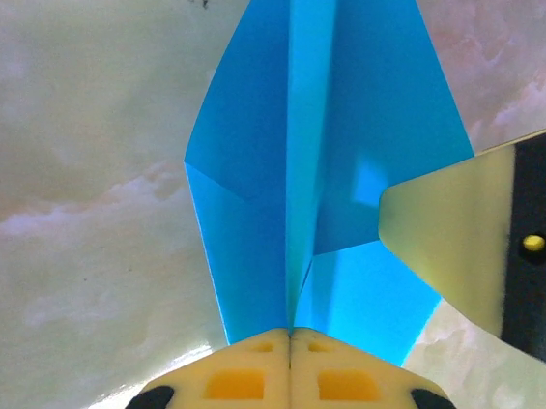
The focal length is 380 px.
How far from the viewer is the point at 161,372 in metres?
0.106

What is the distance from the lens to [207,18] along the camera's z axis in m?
0.104

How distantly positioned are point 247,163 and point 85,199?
0.134ft

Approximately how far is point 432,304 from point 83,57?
11.1cm

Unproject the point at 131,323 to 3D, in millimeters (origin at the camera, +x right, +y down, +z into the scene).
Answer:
(-37, 31, 101)

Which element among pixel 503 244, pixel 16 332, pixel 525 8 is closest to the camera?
pixel 503 244

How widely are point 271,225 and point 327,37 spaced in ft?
0.165

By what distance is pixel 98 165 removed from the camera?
0.095 meters

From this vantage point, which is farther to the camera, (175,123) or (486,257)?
(175,123)

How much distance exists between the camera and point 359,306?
0.341 feet

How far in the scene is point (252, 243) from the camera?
0.322 ft

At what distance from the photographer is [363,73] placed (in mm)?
101

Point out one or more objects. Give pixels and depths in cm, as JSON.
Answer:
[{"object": "plane", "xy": [315, 158], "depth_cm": 9.7}]

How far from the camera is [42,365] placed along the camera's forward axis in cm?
9.3

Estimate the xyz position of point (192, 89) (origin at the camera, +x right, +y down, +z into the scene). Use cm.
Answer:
(-2.2, -3.1, 10.4)

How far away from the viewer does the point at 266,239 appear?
9.8 centimetres

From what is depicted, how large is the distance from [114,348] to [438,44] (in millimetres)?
149

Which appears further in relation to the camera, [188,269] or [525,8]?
[525,8]
